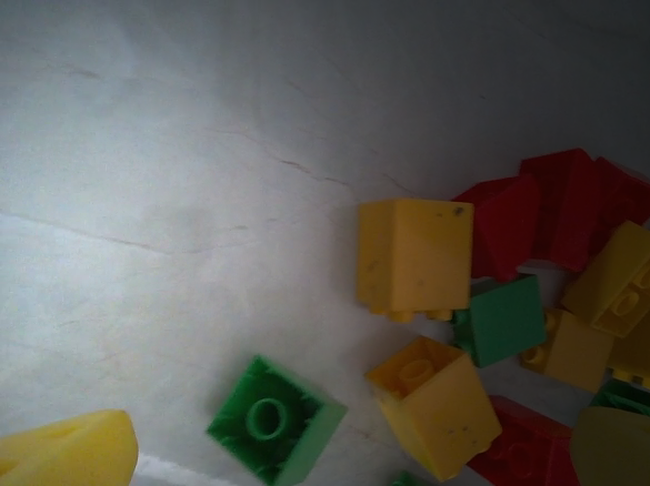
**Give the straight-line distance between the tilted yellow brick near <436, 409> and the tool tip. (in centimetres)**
The gap between the jaw tips and the tilted yellow brick near <436, 409> is about 7.1 cm.

